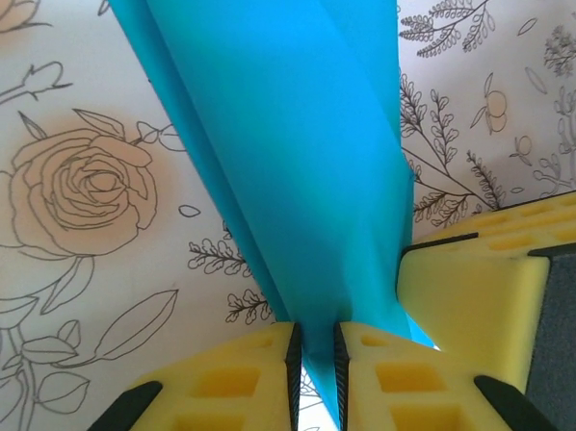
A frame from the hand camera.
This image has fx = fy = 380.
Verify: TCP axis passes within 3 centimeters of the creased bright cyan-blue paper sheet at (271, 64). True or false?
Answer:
false
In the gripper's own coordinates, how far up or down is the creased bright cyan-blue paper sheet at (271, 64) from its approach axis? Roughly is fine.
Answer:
up 6 centimeters
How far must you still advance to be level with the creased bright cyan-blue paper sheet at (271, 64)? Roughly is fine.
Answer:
approx. 2 centimeters
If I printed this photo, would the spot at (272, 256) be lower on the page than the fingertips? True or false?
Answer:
false
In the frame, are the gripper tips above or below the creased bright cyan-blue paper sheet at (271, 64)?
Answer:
below
